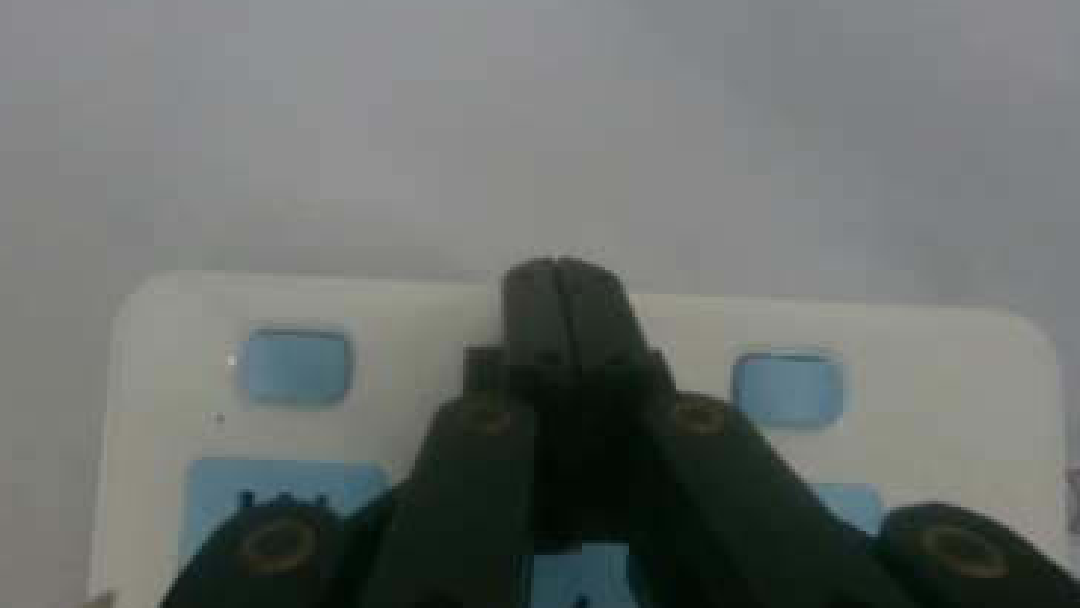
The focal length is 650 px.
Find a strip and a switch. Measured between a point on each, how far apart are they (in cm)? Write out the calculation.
Strip: pixel (909, 360), depth ≈ 11.2 cm
Switch: pixel (292, 366), depth ≈ 10.8 cm
Gap in the image plane ≈ 10.6 cm
Depth gap = 11.2 - 10.8 = 0.4 cm
Distance = sqrt(gap in the image plane^2 + depth gap^2) = sqrt(10.6^2 + 0.4^2) = 10.6 cm
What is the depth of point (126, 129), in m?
0.14
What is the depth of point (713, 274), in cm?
14.3
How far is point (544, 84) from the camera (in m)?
0.14
